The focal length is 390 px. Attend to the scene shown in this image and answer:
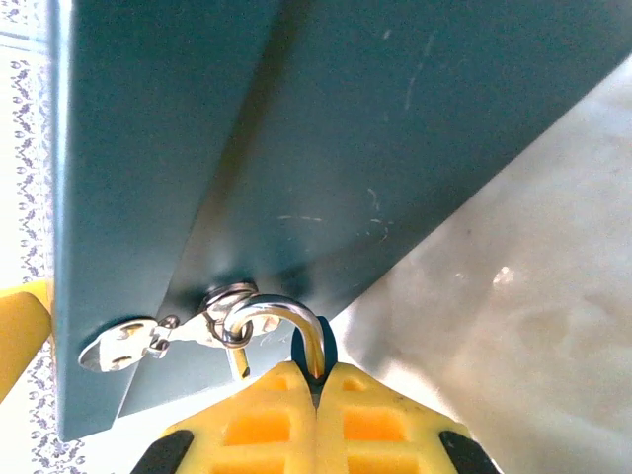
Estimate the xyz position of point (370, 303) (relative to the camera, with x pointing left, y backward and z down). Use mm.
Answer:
(-16, -111, 18)

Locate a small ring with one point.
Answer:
(229,301)

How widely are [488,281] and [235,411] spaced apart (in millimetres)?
57

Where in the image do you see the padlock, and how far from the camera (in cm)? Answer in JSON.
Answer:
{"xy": [285, 307], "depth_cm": 8.1}

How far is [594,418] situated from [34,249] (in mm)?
753

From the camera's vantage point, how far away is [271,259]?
3.06 inches

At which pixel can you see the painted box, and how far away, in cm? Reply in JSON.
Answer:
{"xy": [346, 148], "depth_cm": 5.8}

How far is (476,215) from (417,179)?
2.1 cm

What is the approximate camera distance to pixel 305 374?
0.087 m

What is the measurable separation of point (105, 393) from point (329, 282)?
0.065m

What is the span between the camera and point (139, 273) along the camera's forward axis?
0.215ft

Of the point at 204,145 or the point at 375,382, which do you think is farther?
the point at 375,382

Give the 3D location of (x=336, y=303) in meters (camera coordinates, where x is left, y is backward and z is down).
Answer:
(-0.006, -0.113, 0.018)

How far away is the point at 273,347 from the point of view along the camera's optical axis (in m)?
0.121

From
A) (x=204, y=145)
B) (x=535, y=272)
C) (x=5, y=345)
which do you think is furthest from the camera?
(x=5, y=345)

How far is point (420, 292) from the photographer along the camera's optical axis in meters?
0.096

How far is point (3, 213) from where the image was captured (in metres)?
0.607

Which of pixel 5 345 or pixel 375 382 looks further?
pixel 5 345

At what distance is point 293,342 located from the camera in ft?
0.321

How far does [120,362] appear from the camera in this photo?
83 mm
